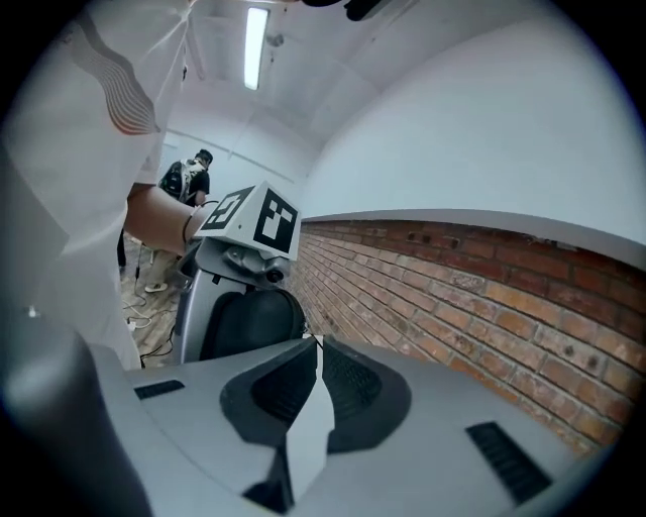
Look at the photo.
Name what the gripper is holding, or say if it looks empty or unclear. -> Nothing clearly visible
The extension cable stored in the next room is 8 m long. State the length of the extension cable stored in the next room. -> 8 m
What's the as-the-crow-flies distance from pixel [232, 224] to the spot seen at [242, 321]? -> 7.2 centimeters
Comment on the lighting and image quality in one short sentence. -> The room is brightly lit from a ceiling light, and the image has strong fisheye distortion with dark corners and some softness.
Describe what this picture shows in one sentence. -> A fisheye view past grey gripper hardware shows a person in a white shirt beside a device with black-and-white square markers, with a brick and white wall on the right and another person wearing a backpack in the background.
